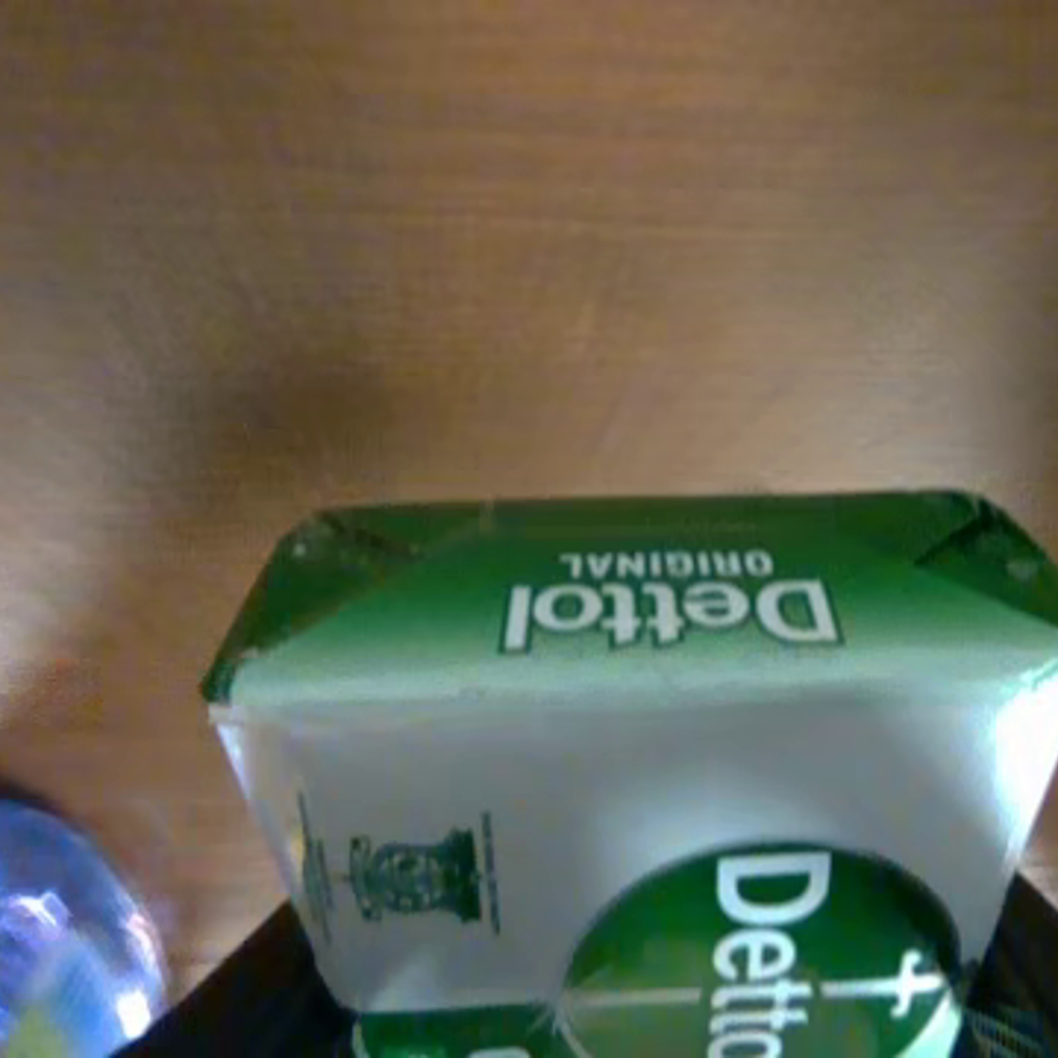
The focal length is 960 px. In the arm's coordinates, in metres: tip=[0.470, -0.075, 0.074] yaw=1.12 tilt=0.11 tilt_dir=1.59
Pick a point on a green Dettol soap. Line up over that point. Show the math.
Green Dettol soap: pixel (645, 736)
Where the gripper would land: (620, 542)
Offset right in the image ≈ -0.003 m
Offset up in the image ≈ 0.036 m (measured parallel to the ground, though from here the point appears below the landing spot)
Image right, in the arm's axes = (cos(yaw), sin(yaw)) = (cos(1.12), sin(1.12)) = (0.436, 0.900)
Image up, in the arm's axes = (-sin(yaw), cos(yaw)) = (-0.900, 0.436)
Move = offset right × image right + offset up × image up = -0.003 × (0.436, 0.900) + 0.036 × (-0.900, 0.436) = (-0.034, 0.013) m
Target = tip + move = (0.470, -0.075) + (-0.034, 0.013) = (0.436, -0.062) m
Length of the move = √((-0.034)² + 0.013²) = 0.036 m
Lined up already (within 0.02 m)? 0.036 ≥ 0.02, so no
